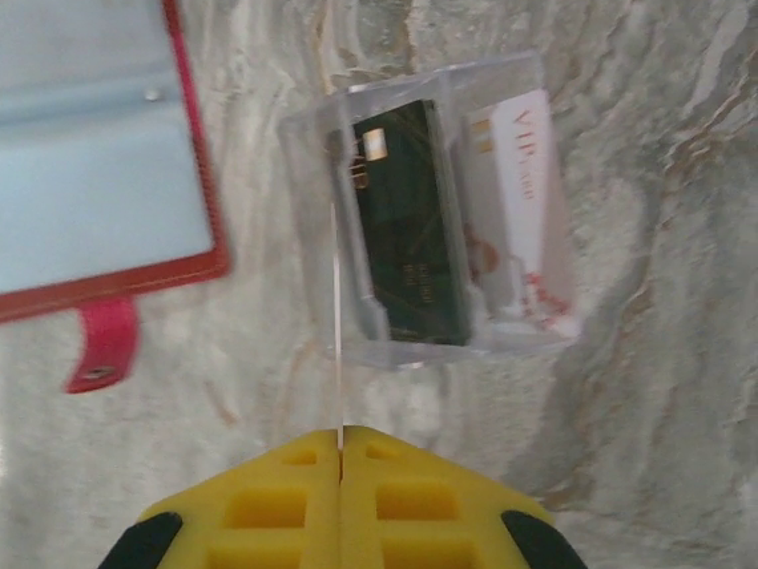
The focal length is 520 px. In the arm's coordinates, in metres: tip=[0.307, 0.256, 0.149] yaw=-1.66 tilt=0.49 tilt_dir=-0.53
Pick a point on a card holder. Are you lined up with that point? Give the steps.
Card holder: pixel (53, 100)
Going straight down, the gripper lands at: (270, 339)
Offset right in the picture: about -0.081 m
Offset up in the picture: about 0.097 m
Picture right, in the arm's axes = (cos(yaw), sin(yaw)) = (cos(-1.66), sin(-1.66)) = (-0.089, -0.996)
Picture up, in the arm's axes = (-sin(yaw), cos(yaw)) = (0.996, -0.089)
Move = offset right * picture right + offset up * picture up = -0.081 * (-0.089, -0.996) + 0.097 * (0.996, -0.089) = (0.104, 0.072) m
Goal = tip + move = (0.307, 0.256) + (0.104, 0.072) = (0.411, 0.328) m
Distance to move = sqrt(0.104^2 + 0.072^2) = 0.126 m
Lined up (within 0.02 m)? 0.126 >= 0.02, so no
